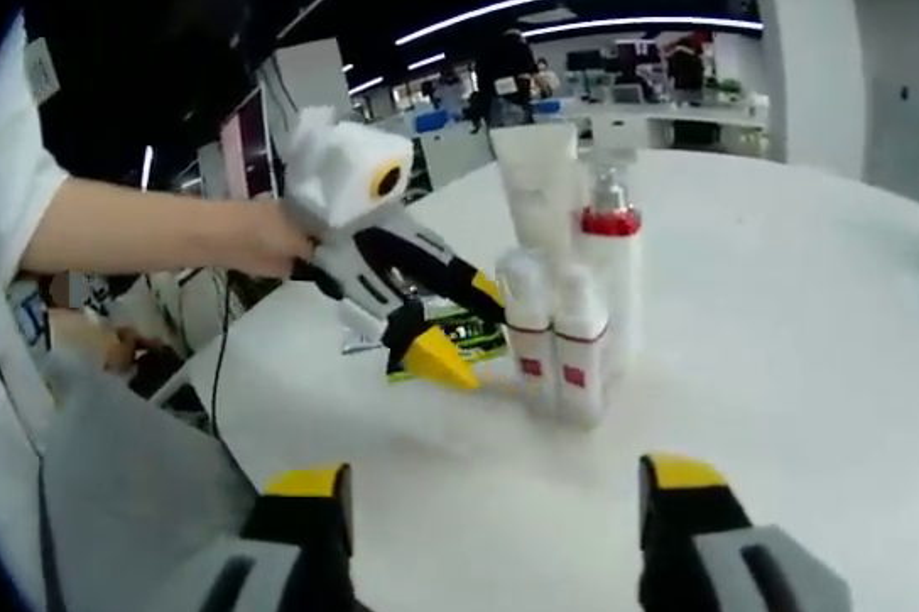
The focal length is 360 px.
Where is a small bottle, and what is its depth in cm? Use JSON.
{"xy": [583, 311], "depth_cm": 18.5}
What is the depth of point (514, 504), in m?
0.194
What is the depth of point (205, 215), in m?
0.194
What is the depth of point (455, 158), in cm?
279.4
